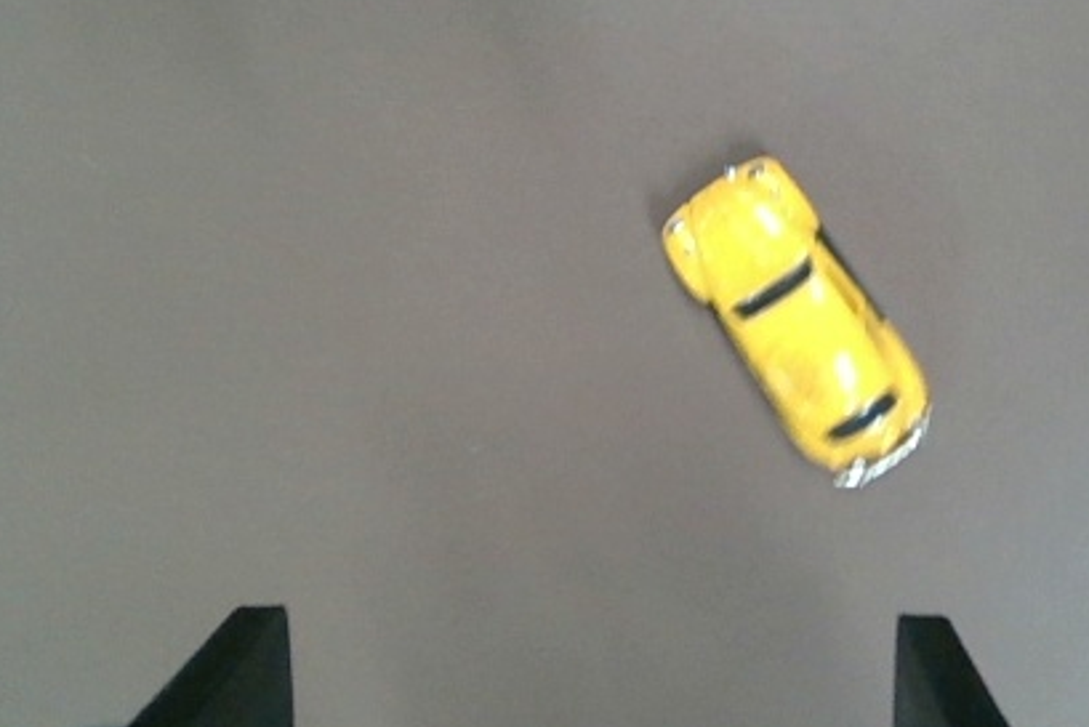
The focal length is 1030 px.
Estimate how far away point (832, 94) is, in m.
0.343
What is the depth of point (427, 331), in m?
0.362
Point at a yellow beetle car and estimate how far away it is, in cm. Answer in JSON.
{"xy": [749, 248], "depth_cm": 31.4}
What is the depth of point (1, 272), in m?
0.370
